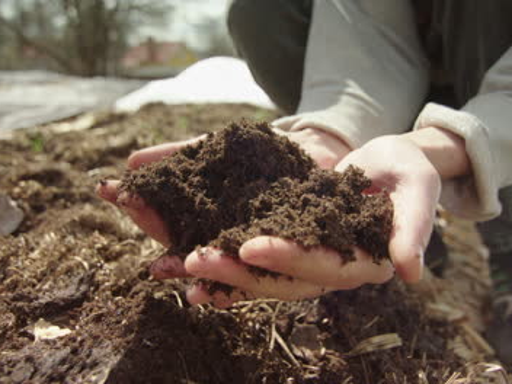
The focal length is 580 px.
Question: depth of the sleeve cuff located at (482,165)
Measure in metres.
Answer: I'd estimate 0.375 m.

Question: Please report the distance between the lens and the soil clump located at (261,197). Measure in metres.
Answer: It's about 0.342 m away.

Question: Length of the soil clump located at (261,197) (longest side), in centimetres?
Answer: close to 16.3 cm

